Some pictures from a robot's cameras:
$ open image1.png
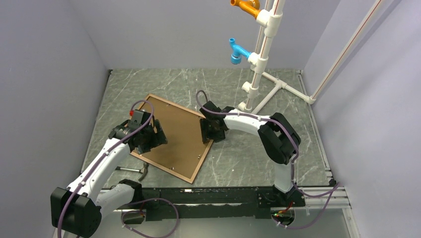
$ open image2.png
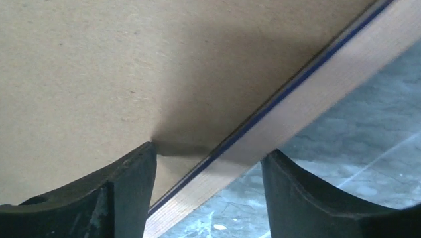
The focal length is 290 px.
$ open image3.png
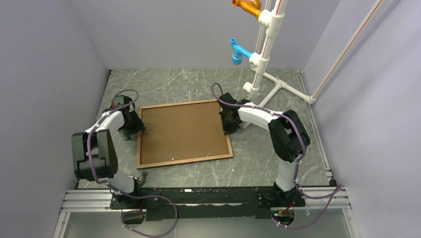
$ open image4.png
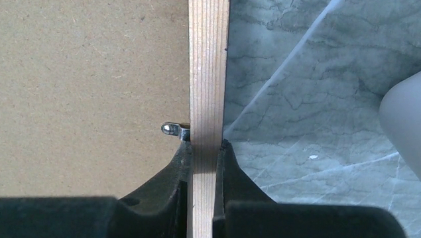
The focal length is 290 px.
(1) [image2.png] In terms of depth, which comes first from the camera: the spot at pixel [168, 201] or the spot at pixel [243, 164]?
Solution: The spot at pixel [243, 164]
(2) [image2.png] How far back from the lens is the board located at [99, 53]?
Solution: 0.133 m
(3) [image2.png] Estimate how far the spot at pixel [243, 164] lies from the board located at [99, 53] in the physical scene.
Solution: 0.087 m
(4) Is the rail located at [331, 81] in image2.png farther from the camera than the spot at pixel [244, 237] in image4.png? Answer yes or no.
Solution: Yes
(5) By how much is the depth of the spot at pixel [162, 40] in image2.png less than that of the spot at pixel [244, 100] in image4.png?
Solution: 0.022 m
